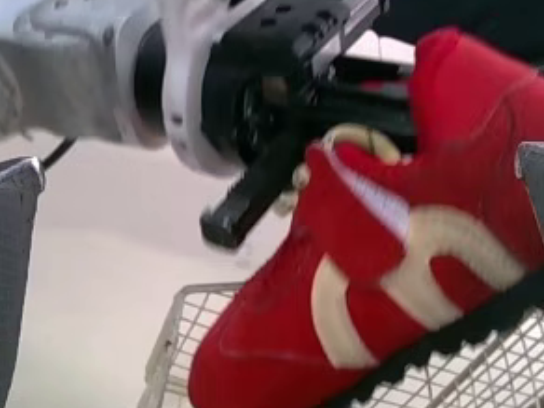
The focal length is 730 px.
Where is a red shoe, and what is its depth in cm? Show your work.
Location: (407, 261)
Edge pixels: (310, 176), (468, 342)
Apparent span = sqrt((468 - 310)^2 + (342 - 176)^2) = 229 px
Actual span: about 5.9 cm
Distance from the camera = focal length * actual span / apparent span = 730 * 5.9 / 229 = 18.8 cm
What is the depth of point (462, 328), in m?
0.183
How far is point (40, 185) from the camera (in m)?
0.109
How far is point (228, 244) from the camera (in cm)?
21.6
